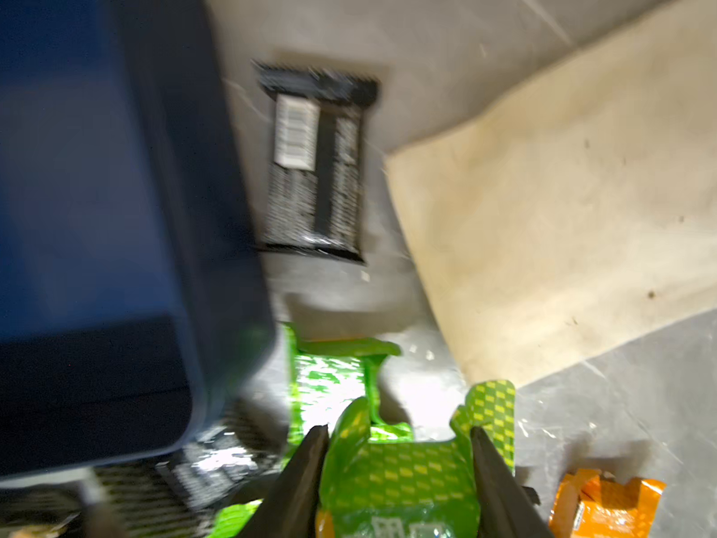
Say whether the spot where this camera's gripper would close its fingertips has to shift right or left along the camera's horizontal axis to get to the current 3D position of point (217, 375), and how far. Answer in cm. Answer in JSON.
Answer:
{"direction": "left", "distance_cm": 6.2}

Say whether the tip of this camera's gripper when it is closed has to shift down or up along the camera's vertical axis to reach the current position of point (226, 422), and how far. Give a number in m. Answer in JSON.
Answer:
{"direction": "down", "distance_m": 0.024}

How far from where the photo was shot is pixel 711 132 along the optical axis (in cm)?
12.4

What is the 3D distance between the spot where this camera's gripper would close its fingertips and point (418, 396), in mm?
76

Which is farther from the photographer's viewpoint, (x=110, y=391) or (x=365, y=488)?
(x=110, y=391)

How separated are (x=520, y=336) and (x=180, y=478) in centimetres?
19.2

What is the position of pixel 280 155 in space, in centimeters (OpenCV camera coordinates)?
(-3.7, -5.1, 15.2)

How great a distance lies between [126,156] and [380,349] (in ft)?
0.51

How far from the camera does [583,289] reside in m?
0.14

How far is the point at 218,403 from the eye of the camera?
11.7cm

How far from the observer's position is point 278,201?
0.15 metres

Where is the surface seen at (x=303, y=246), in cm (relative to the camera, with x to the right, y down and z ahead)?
(-2.6, -1.0, 15.3)

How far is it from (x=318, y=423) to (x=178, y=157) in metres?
0.12

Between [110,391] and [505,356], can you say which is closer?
[505,356]

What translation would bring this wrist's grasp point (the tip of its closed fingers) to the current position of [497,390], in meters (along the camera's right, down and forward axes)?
(0.032, -0.017, -0.006)

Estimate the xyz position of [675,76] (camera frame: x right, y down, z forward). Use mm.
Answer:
(145, -82, 123)

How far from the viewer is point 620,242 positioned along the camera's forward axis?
0.446 ft

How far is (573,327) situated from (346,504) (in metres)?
0.14

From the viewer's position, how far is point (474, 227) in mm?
144

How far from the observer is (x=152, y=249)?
16.8cm

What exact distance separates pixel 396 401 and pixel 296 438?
0.181ft

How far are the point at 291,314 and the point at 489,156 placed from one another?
0.12m

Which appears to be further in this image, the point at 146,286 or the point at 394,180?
the point at 146,286

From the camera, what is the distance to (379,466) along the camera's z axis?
0.258 feet

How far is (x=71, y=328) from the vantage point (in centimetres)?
17.8

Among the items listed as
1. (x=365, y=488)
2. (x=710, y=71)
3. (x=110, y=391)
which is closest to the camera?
(x=365, y=488)

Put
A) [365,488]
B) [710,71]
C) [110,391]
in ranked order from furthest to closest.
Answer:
[110,391] > [710,71] > [365,488]
